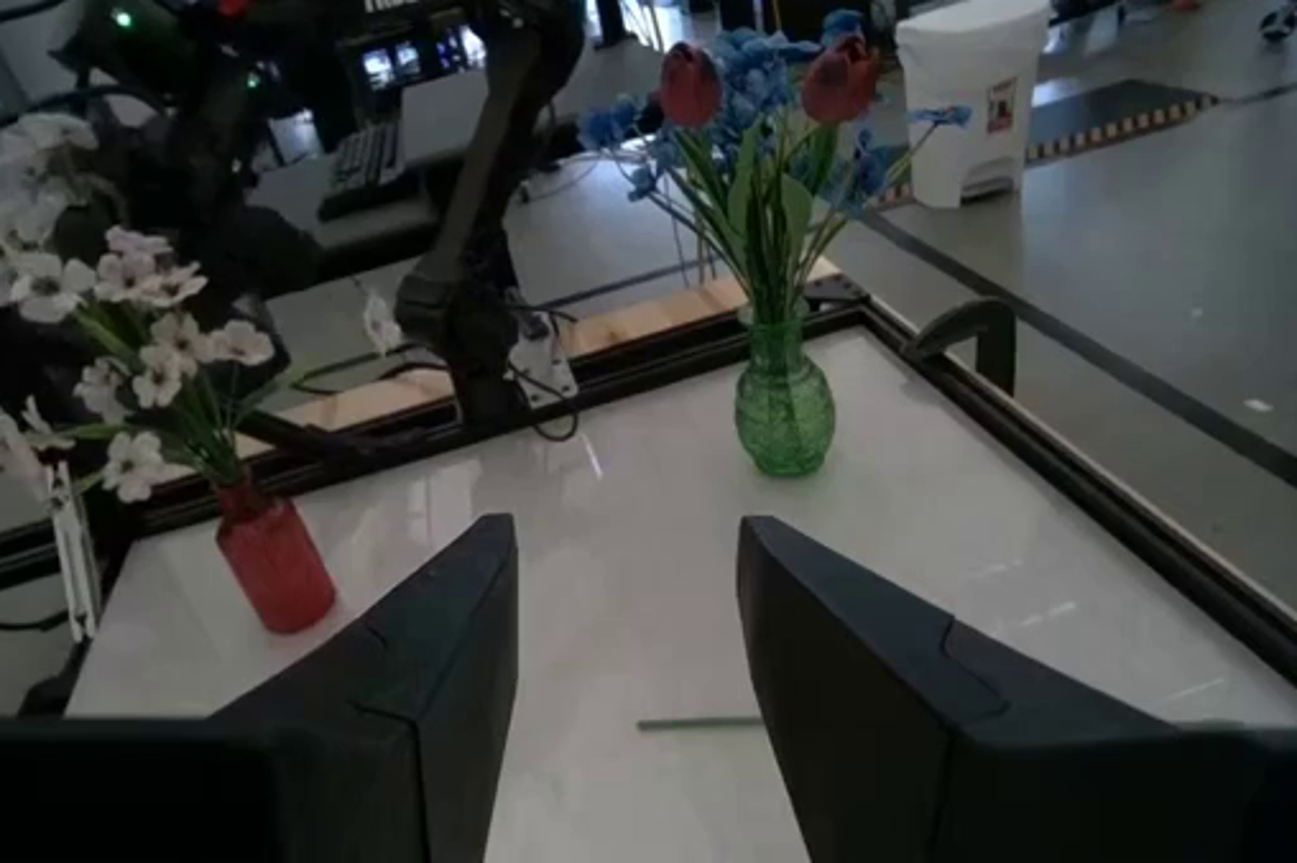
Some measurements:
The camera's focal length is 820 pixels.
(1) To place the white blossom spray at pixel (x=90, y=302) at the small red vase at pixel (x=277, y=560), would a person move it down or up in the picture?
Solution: Down
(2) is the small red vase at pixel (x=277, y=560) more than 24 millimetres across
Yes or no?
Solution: Yes
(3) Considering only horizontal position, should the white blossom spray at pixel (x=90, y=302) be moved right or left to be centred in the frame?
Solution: Right
